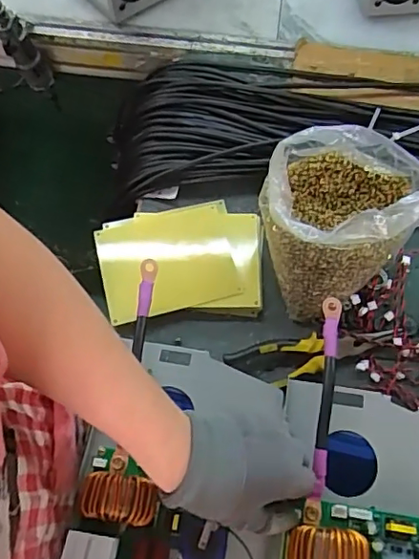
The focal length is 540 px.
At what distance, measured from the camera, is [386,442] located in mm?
499

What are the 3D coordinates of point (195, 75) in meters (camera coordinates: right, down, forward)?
(-0.021, -0.303, 0.782)

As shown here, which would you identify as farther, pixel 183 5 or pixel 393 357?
pixel 183 5

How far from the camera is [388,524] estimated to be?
451mm

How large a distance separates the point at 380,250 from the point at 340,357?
129 mm

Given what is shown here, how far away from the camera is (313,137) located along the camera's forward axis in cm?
56.8

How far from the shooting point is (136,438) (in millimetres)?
386

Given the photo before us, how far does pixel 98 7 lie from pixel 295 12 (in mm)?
318

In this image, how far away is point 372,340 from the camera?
24.14 inches

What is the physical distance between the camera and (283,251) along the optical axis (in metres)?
0.584

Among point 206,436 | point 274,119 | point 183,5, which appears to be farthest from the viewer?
point 183,5

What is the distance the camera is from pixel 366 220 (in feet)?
1.785

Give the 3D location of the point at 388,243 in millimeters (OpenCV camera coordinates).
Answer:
(188, -38, 558)

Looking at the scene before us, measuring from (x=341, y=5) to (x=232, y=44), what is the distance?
8.90 inches

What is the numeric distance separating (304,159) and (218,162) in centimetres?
13.3

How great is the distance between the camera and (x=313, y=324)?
2.068 feet

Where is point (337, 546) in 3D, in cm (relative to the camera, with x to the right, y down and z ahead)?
(9.3, 19.2, 40.8)

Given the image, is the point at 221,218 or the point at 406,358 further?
the point at 221,218

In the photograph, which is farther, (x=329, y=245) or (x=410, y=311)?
(x=410, y=311)

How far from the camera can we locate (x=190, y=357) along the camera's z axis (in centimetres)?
53.1

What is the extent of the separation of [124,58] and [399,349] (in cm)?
60.2

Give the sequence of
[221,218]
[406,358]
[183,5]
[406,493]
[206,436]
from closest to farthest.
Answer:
[206,436] → [406,493] → [406,358] → [221,218] → [183,5]

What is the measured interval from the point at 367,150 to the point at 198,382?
0.999 feet
